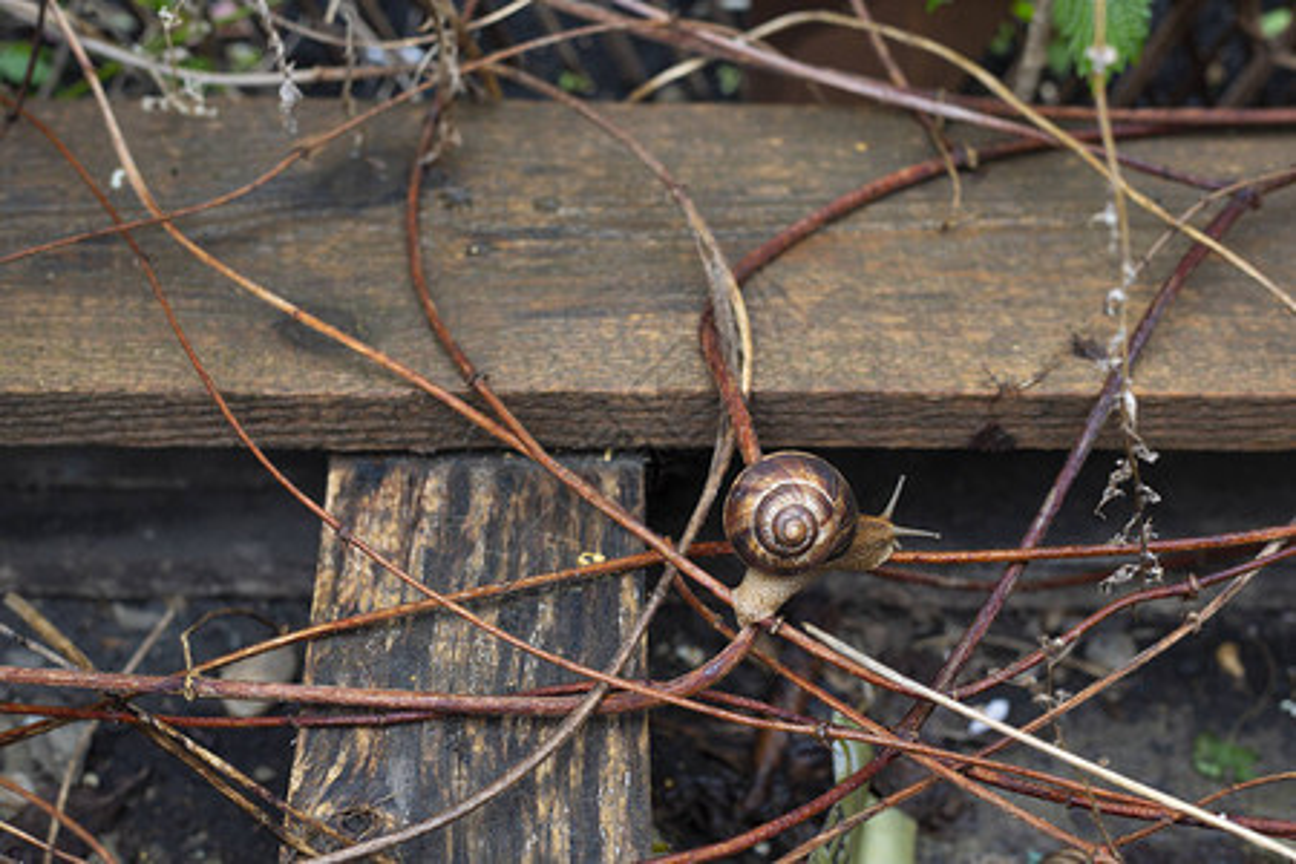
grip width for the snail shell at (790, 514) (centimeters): 3.1
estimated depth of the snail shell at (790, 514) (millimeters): 472
